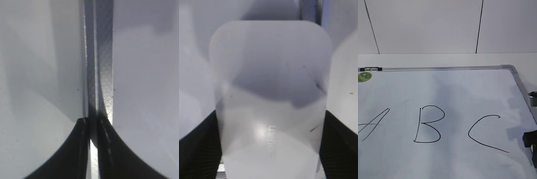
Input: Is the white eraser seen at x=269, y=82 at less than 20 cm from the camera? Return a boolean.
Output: True
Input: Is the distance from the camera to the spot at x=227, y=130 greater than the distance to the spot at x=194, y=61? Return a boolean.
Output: False
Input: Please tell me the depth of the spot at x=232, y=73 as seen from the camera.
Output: 9.6 cm.
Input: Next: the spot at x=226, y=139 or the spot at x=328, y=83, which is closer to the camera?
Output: The spot at x=226, y=139.
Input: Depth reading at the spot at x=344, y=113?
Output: 16.6 cm.
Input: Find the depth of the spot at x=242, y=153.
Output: 11.2 cm.
